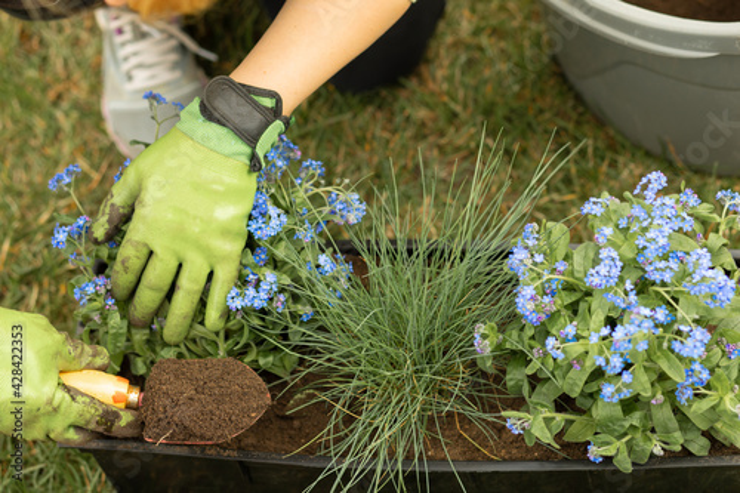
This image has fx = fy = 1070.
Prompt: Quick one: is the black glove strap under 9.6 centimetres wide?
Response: yep

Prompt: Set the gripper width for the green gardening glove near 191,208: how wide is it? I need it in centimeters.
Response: 11.1

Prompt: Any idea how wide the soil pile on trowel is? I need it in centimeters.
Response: 6.7

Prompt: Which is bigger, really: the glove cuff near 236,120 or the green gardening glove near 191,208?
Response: green gardening glove

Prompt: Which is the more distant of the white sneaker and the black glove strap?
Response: white sneaker

